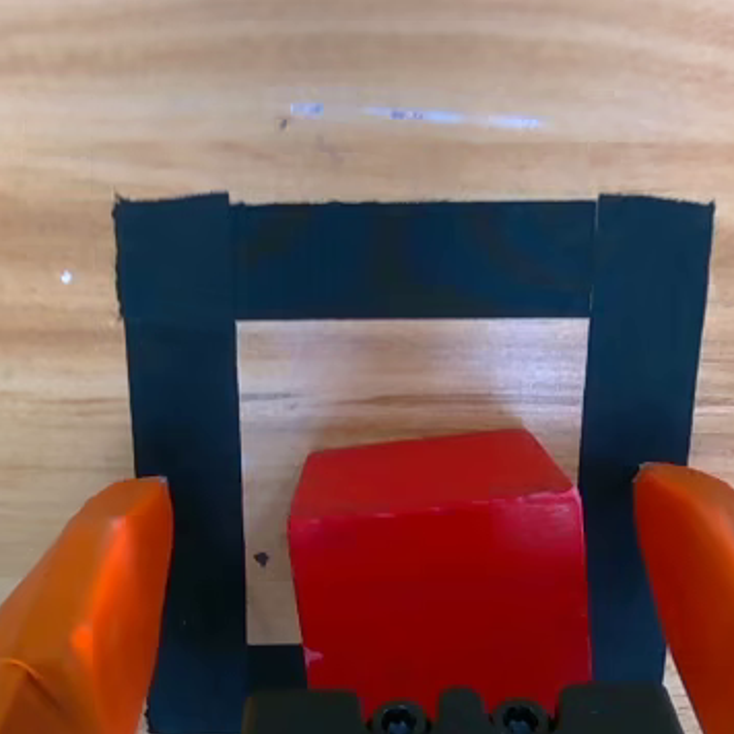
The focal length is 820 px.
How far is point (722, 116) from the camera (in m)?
0.13
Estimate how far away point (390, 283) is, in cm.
14.2
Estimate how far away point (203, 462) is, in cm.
15.0
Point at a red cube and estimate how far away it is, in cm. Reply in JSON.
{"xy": [436, 561], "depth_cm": 11.5}
